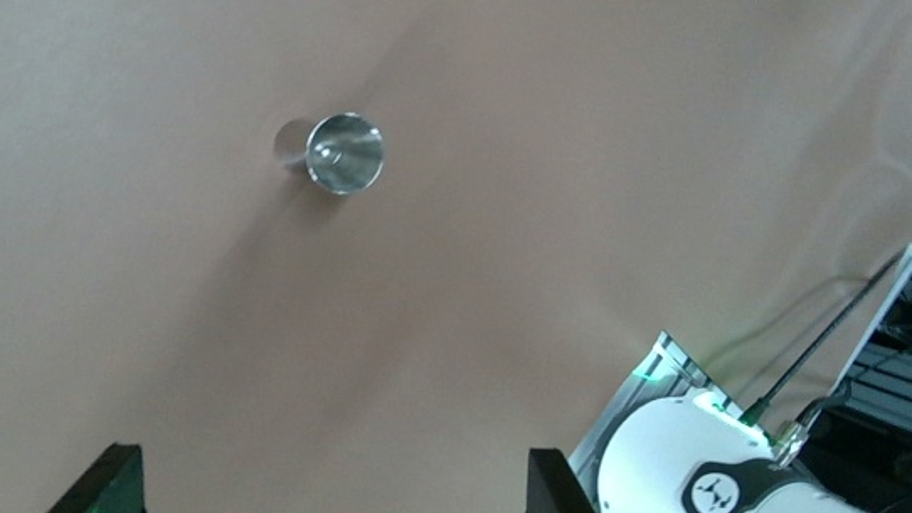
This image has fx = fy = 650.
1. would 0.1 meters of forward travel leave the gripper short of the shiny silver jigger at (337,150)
Yes
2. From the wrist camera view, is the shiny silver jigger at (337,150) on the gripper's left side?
Yes
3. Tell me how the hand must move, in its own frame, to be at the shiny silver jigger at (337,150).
Left 0.015 meters, then up 0.079 meters, then forward 0.232 meters
